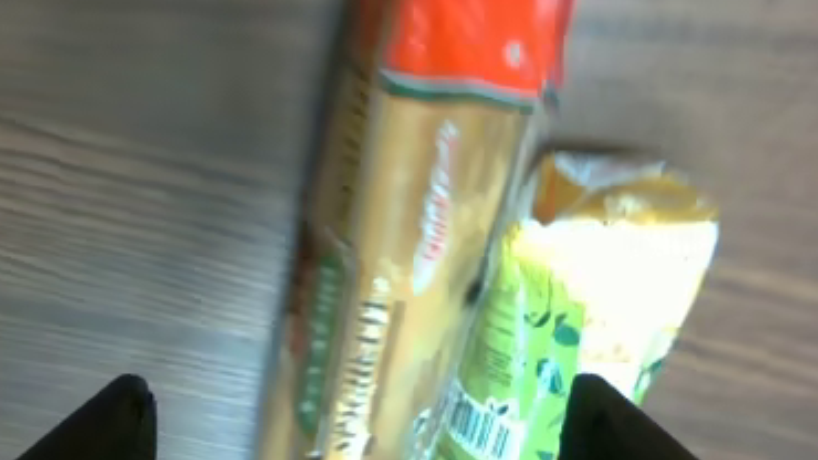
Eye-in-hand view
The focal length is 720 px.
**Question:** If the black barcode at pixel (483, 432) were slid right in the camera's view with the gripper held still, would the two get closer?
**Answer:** no

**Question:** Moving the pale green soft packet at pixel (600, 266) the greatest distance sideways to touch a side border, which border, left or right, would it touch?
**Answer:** left

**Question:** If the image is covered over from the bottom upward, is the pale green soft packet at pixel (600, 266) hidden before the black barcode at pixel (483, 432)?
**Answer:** no

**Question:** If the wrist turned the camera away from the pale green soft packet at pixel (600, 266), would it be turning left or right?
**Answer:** left

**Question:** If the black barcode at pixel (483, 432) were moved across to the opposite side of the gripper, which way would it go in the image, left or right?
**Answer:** left

